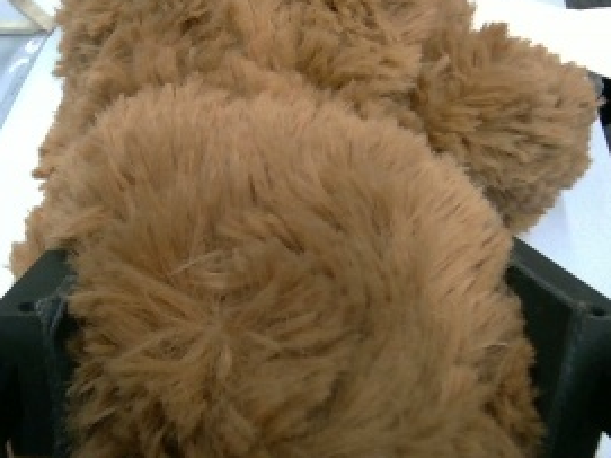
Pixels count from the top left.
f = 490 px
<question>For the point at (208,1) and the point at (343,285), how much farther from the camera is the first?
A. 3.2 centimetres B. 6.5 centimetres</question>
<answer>A.</answer>
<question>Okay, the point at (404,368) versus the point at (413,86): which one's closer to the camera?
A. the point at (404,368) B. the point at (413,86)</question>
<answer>A.</answer>
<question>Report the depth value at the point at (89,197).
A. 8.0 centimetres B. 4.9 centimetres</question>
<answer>A.</answer>
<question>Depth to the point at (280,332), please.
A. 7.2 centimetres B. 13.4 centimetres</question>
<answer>A.</answer>
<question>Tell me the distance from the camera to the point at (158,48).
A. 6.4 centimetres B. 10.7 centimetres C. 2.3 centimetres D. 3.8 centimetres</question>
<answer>B.</answer>
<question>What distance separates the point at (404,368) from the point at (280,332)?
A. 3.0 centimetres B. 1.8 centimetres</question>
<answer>B.</answer>
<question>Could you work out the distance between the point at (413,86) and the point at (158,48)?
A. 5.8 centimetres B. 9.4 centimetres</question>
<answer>A.</answer>
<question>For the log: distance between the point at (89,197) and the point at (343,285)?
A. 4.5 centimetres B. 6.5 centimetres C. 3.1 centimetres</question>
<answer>A.</answer>
